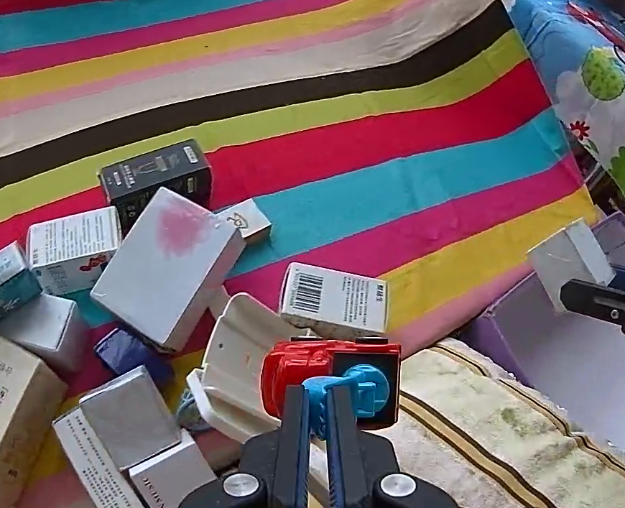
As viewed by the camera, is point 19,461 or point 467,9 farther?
point 467,9

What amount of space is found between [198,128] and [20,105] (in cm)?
21.2

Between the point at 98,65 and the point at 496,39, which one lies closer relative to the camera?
the point at 98,65

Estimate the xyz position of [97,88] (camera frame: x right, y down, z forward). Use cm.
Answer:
(-23.7, -18.6, 42.5)

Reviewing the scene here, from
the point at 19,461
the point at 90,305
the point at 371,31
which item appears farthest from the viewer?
the point at 371,31

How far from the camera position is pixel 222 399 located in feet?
0.75

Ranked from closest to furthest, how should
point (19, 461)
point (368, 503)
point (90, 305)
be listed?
point (368, 503) < point (19, 461) < point (90, 305)

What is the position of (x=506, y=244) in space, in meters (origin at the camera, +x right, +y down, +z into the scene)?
(0.185, -0.011, 0.395)

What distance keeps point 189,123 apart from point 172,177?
0.393 feet

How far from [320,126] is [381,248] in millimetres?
155

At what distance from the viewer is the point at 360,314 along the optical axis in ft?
0.91

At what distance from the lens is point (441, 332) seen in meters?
0.33

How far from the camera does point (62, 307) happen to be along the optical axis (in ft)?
0.79

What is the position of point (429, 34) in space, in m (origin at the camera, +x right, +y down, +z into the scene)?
(0.154, -0.293, 0.524)

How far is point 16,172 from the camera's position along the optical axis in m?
0.34

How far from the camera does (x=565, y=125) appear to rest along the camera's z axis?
24.55 inches

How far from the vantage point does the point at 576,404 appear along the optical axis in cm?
42.1

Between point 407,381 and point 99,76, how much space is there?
44.8 centimetres

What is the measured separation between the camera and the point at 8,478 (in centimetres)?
18.9

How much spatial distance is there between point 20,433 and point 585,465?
322mm

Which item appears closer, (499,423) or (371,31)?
(499,423)

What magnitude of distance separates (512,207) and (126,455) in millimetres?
413

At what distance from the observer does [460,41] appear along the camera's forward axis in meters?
0.51
